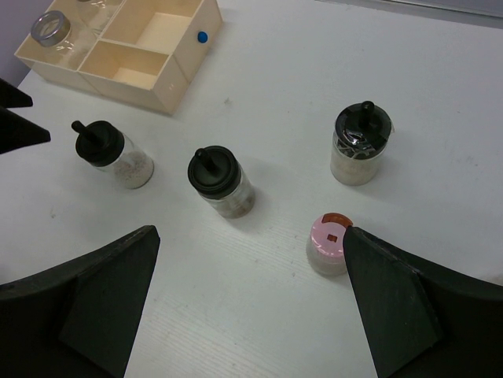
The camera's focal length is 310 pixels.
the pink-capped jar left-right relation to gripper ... right
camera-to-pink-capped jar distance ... 0.31 m
